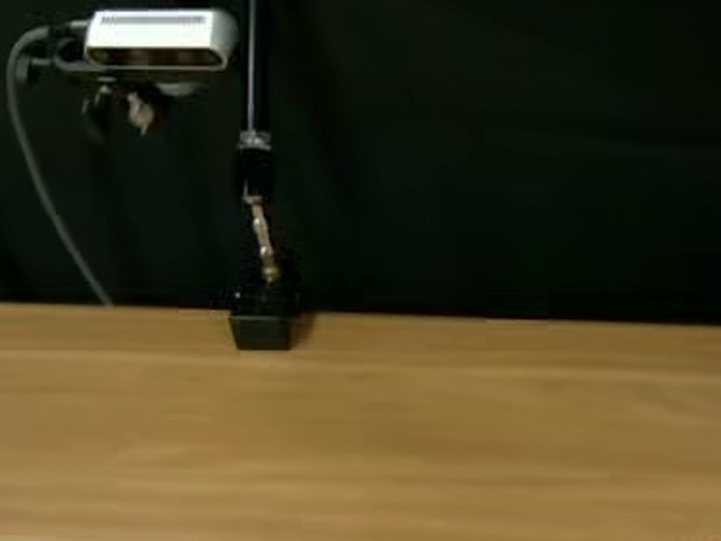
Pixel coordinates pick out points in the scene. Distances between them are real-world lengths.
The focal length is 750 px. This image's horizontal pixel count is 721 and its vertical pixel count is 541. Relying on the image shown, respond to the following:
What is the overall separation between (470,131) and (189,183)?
0.886 ft

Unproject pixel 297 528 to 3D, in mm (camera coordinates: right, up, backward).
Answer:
(-40, -162, -459)

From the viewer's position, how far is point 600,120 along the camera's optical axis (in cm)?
60.8

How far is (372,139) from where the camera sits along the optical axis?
0.662 metres

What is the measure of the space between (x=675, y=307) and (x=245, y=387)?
1.308ft

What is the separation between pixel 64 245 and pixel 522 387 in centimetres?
50.9

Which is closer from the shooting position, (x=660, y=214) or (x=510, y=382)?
(x=510, y=382)

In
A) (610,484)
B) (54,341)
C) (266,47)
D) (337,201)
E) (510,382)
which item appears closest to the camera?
(610,484)

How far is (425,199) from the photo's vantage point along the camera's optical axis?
683 millimetres

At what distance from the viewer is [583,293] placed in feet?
2.295

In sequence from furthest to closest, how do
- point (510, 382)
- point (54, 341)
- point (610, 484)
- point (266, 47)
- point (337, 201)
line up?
point (337, 201) → point (54, 341) → point (266, 47) → point (510, 382) → point (610, 484)

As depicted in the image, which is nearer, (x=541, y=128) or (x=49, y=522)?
(x=49, y=522)

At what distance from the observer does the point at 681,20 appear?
0.553 meters

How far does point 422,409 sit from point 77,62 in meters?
0.317

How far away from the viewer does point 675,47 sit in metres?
0.565

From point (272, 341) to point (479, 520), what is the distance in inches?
8.87

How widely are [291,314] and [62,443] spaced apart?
19.8 cm

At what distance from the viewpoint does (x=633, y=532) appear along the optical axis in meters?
0.434

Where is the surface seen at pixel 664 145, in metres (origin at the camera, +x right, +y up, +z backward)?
(0.243, 0.099, -0.605)

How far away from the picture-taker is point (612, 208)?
0.647 meters

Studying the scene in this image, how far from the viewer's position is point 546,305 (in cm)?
71.6

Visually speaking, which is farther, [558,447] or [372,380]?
[372,380]

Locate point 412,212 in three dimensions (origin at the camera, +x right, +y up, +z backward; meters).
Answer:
(0.048, 0.052, -0.695)
